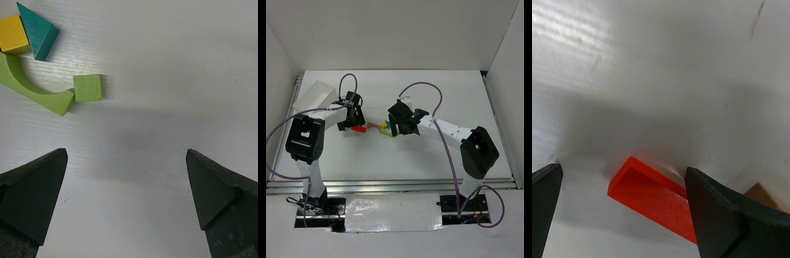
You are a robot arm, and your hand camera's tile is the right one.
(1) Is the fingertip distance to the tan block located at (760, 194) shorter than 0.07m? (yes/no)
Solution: No
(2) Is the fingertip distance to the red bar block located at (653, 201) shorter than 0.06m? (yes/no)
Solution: Yes
